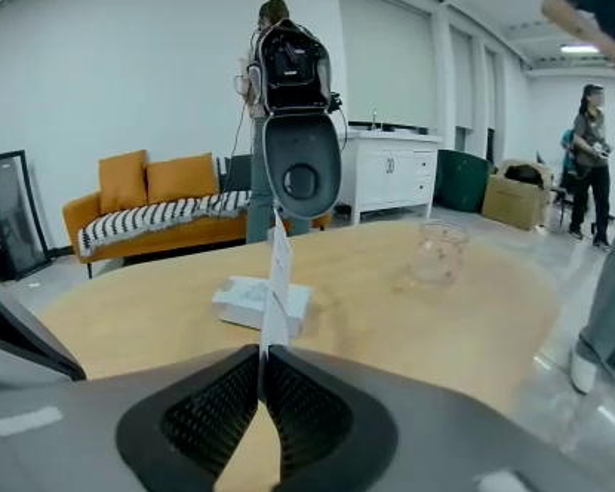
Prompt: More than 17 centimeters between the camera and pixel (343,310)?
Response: Yep.

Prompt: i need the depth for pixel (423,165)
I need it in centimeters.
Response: 194.9 centimeters.

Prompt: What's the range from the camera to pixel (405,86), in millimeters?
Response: 2254 millimeters.

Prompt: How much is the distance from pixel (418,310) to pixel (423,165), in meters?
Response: 2.051 meters.

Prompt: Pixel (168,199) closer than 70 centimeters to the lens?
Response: Nope.

